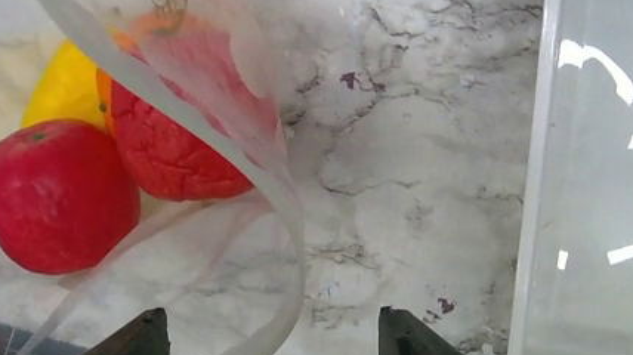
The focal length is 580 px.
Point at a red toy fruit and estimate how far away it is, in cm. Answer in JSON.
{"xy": [59, 193], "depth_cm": 25.3}
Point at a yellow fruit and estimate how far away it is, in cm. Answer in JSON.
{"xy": [65, 93], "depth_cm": 31.0}
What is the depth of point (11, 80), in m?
0.393
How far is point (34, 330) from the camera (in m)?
0.440
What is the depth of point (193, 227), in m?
0.371
